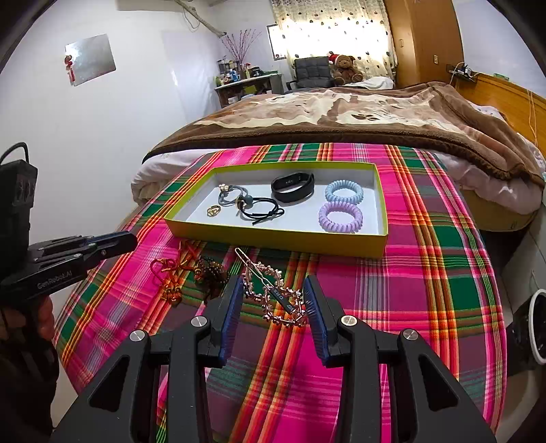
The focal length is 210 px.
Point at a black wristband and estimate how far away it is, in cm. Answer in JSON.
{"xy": [304, 179], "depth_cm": 31.4}
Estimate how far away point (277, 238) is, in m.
0.21
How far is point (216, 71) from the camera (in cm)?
202.8
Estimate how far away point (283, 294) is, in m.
0.13
